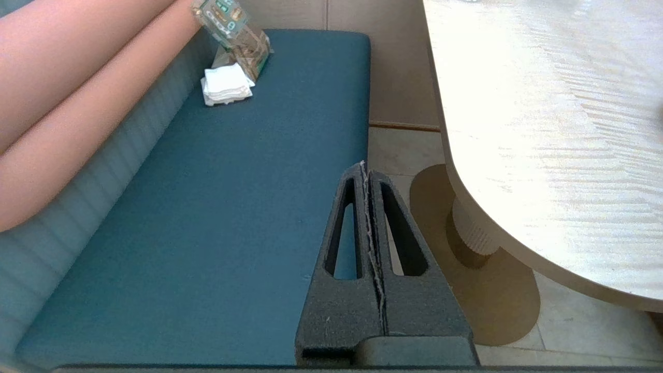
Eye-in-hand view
Comparing the surface at <190, 56> with the surface at <35, 288>, the object at greater depth is the surface at <190, 56>.
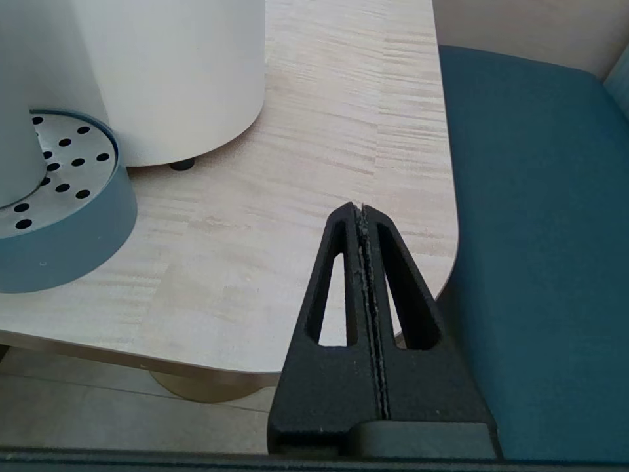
Comparing the surface at <284, 404> with the surface at <556, 210>, the object at greater depth is the surface at <556, 210>.
